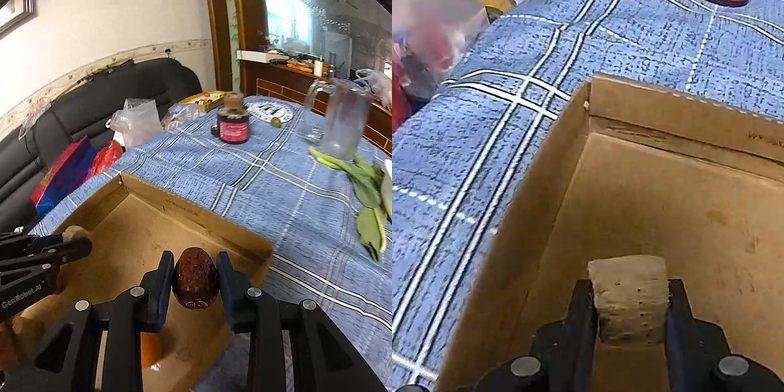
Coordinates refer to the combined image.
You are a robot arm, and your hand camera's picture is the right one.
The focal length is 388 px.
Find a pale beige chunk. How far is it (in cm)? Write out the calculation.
Location: (629, 292)
Endpoints: (594, 304), (668, 296)
Size in the image = sqrt((668 - 594)**2 + (304 - 296)**2) = 74 px
Actual size ~ 2.0 cm
Depth = focal length * actual size / size in the image = 388 * 2.0 / 74 = 10.5 cm
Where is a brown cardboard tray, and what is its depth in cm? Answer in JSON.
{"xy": [732, 128], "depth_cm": 17.7}
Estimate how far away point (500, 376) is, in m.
0.070
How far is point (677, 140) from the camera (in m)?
0.193
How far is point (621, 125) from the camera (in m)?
0.194
